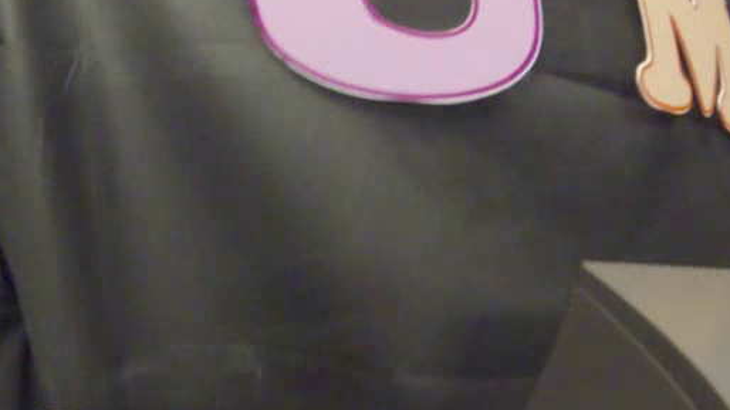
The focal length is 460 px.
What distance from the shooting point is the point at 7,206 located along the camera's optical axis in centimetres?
23.7

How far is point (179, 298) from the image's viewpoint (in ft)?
0.902

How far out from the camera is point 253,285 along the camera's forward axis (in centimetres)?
28.0

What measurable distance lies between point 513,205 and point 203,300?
0.210m

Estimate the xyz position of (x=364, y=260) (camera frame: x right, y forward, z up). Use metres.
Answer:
(0.000, 0.286, -0.038)

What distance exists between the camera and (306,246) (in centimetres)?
27.9

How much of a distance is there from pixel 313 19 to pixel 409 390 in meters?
0.279

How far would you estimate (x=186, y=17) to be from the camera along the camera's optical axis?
0.237m

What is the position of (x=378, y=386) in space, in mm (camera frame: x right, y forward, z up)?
(16, 305, -141)

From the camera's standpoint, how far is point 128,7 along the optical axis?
9.01 inches

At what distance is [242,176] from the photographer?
26.5cm

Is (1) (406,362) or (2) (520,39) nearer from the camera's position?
(2) (520,39)

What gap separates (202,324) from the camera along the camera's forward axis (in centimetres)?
28.1

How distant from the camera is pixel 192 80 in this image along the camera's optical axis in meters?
0.247

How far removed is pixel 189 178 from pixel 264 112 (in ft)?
0.207

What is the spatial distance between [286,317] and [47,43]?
25.2cm

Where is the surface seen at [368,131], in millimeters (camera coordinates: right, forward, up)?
(4, 269, 48)

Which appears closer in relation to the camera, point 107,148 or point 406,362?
point 107,148

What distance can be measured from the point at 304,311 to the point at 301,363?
45 mm

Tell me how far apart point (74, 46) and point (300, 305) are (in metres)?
0.235
